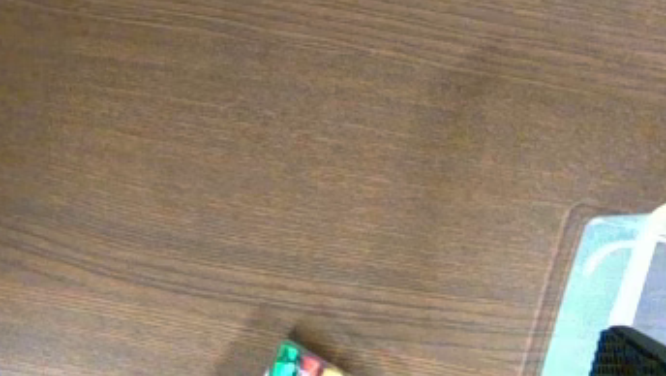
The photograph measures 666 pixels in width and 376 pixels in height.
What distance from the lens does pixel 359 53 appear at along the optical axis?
395 millimetres

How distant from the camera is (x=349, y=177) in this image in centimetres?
39.4

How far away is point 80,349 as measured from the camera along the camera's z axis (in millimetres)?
391

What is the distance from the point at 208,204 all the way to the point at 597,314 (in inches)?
9.71

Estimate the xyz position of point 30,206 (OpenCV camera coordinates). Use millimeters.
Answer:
(-194, 12, 392)

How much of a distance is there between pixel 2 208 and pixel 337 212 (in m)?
0.214

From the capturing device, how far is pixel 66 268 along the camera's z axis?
1.286ft

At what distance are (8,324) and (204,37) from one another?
0.220 meters

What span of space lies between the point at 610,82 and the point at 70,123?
34.2 centimetres

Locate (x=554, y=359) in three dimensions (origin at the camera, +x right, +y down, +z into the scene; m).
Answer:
(0.132, 0.102, 0.393)

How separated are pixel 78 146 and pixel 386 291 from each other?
0.704 ft

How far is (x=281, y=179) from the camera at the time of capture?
0.394m

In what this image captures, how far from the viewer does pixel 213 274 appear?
39.2 cm

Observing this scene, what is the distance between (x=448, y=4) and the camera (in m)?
0.396

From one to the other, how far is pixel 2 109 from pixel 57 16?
0.070 m

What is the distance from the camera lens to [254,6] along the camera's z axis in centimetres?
39.5

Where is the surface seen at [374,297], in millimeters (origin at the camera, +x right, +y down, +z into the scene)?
(25, 66, 393)

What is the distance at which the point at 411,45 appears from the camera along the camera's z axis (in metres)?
0.395
